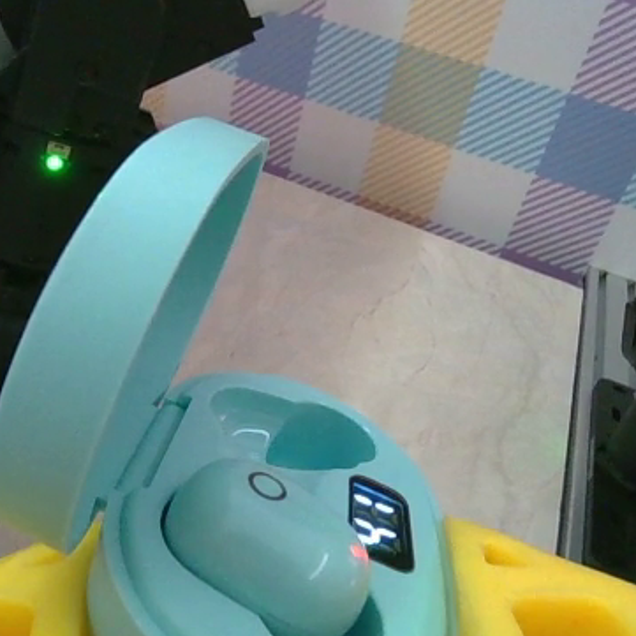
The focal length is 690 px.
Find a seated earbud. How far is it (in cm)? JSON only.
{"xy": [251, 532], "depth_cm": 6.3}
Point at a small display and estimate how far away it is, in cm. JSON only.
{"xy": [379, 510], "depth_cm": 8.3}
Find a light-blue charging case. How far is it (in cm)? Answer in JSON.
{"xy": [94, 434], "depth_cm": 5.8}
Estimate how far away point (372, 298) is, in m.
0.607
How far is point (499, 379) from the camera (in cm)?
54.6
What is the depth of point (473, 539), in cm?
8.0
